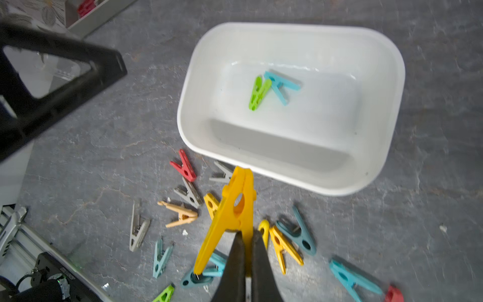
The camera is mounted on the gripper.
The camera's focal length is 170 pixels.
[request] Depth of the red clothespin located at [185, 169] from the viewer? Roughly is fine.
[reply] 28cm
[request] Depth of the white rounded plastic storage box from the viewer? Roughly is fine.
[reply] 23cm
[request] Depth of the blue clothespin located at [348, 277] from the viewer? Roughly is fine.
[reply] 20cm
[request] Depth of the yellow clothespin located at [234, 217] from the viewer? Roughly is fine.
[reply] 8cm
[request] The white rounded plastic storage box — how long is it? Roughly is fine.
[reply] 24cm
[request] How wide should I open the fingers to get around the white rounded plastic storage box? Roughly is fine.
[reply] 17cm
